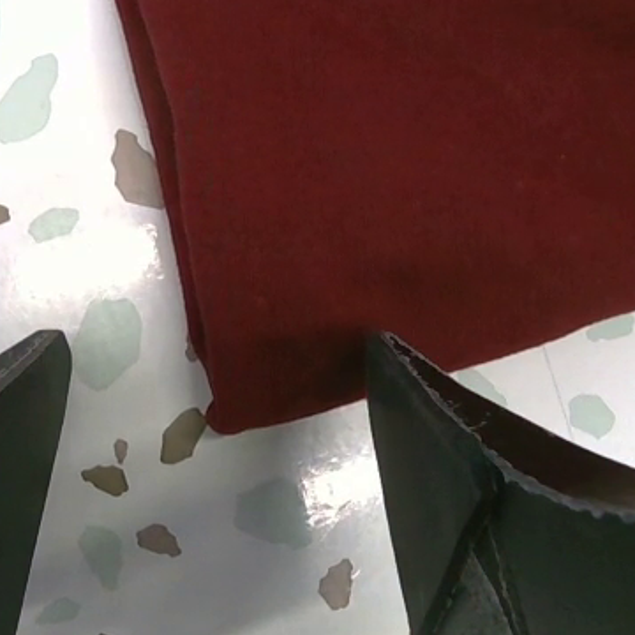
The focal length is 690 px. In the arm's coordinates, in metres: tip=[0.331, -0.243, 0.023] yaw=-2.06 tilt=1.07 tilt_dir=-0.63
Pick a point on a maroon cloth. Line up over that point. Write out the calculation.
Maroon cloth: pixel (471, 74)
Where the gripper would land: (215, 348)
Offset right in the image ≈ 0.068 m
Offset up in the image ≈ 0.072 m
Image right, in the arm's axes = (cos(yaw), sin(yaw)) = (cos(-2.06), sin(-2.06)) = (-0.470, -0.883)
Image up, in the arm's axes = (-sin(yaw), cos(yaw)) = (0.883, -0.470)
Move = offset right × image right + offset up × image up = 0.068 × (-0.470, -0.883) + 0.072 × (0.883, -0.470) = (0.032, -0.094) m
Target = tip + move = (0.331, -0.243) + (0.032, -0.094) = (0.363, -0.337) m
Distance to move = √(0.032² + (-0.094)²) = 0.099 m
Lined up already (within 0.02 m)? 0.099 ≥ 0.02, so no
